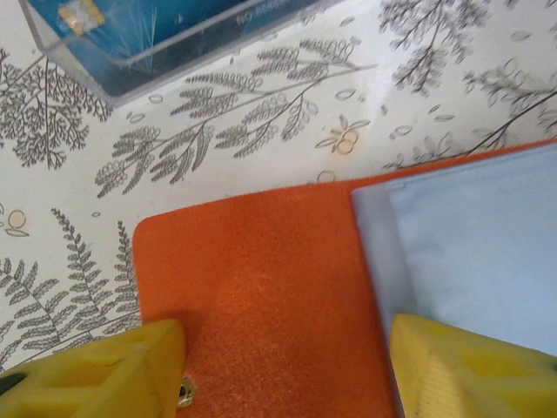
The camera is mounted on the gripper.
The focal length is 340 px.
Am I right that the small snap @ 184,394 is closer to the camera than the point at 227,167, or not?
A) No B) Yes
B) Yes
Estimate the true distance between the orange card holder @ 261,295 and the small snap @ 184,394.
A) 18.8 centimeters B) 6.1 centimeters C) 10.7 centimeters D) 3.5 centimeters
D) 3.5 centimeters
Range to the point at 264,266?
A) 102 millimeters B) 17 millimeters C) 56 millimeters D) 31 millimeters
A) 102 millimeters
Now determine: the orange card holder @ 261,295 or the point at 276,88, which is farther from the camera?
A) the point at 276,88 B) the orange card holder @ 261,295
A) the point at 276,88
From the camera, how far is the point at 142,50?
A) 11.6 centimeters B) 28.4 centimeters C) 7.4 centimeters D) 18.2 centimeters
A) 11.6 centimeters
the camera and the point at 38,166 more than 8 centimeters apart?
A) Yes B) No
A) Yes
